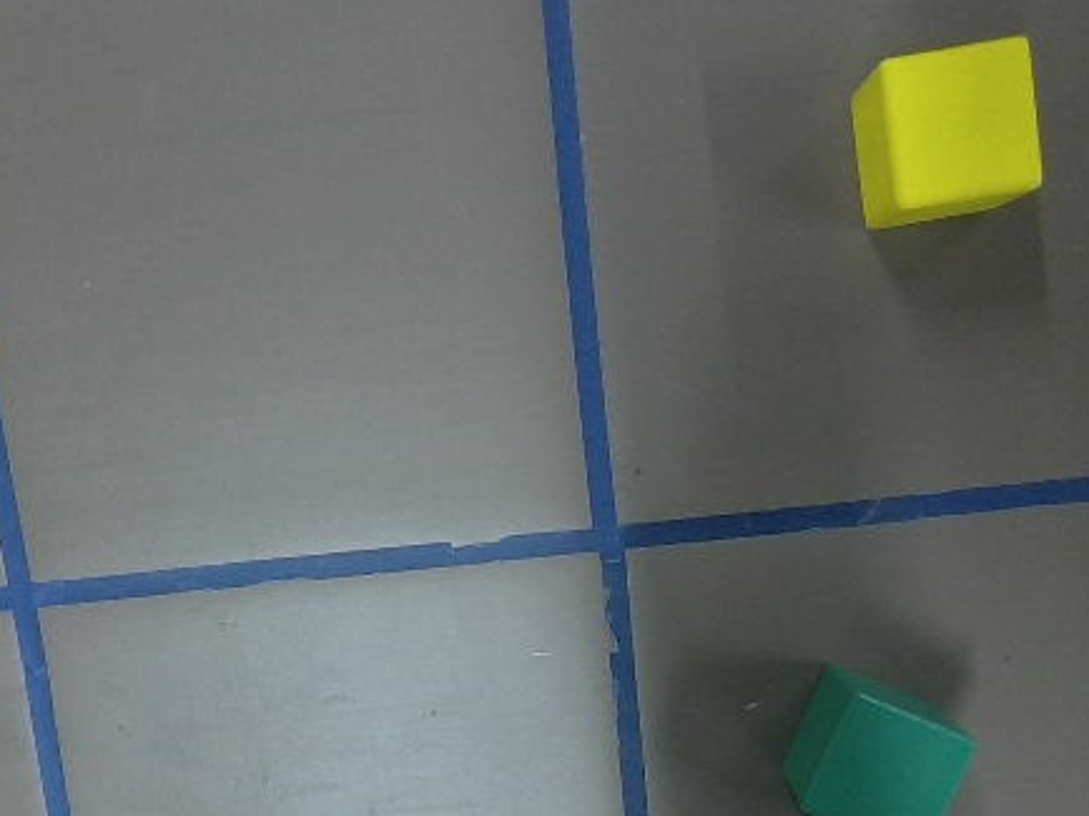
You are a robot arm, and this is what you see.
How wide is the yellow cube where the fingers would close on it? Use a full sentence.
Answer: A gripper closing on the yellow cube needs an opening of about 6 cm.
